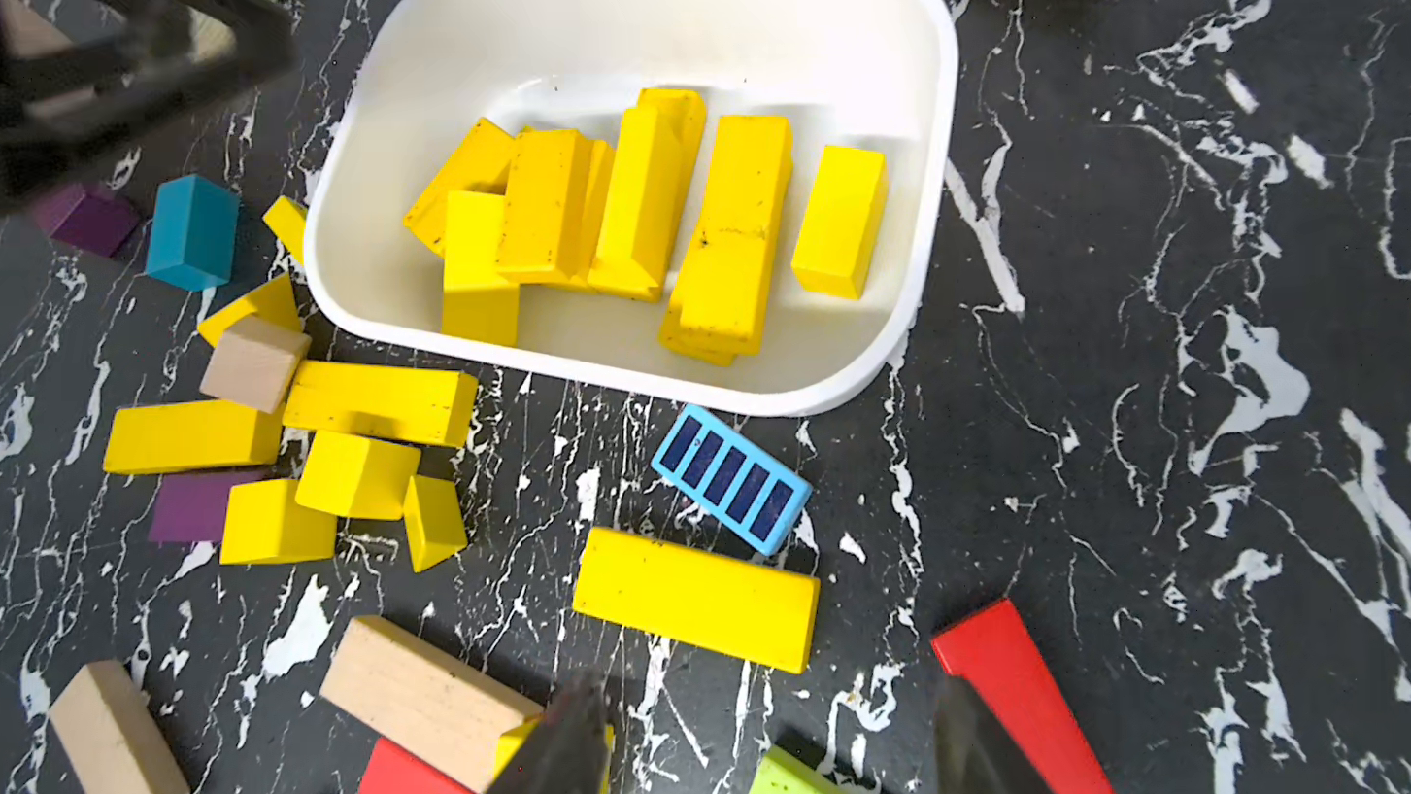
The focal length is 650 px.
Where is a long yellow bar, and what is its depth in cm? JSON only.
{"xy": [703, 600], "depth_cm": 23.8}
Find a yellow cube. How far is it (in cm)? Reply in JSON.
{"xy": [353, 482], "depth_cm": 26.7}
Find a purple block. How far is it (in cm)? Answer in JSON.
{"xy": [191, 494], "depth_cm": 30.3}
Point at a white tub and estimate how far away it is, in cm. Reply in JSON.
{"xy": [535, 36], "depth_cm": 30.9}
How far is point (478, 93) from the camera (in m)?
0.320
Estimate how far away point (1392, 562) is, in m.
0.206
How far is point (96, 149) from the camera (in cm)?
13.2
